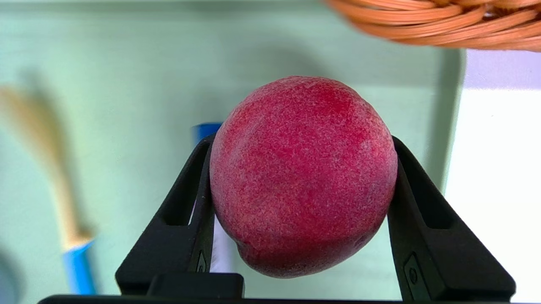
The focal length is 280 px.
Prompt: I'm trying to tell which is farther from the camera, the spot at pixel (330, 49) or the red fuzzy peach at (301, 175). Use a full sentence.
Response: Between the spot at pixel (330, 49) and the red fuzzy peach at (301, 175), the object deeper in the scene is the spot at pixel (330, 49).

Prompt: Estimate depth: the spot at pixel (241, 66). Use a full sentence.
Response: The spot at pixel (241, 66) appears at a camera distance of 16.3 cm.

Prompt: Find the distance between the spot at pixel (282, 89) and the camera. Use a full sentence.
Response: In camera coordinates, the spot at pixel (282, 89) has a depth of 9.7 cm.

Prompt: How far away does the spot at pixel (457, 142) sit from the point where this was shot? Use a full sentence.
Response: From the viewpoint of this photo, the spot at pixel (457, 142) is 15.9 cm away.

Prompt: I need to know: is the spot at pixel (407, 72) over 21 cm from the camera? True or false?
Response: false

